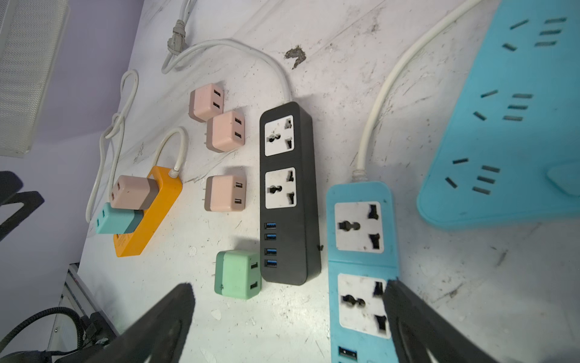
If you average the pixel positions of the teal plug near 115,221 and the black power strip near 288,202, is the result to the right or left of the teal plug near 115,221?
Right

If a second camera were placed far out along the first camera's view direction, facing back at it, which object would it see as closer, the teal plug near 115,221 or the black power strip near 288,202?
The teal plug

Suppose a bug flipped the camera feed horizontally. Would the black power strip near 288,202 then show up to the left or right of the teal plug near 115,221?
Left

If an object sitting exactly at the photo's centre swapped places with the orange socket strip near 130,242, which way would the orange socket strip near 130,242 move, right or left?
Right

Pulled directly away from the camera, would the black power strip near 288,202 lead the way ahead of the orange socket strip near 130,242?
No

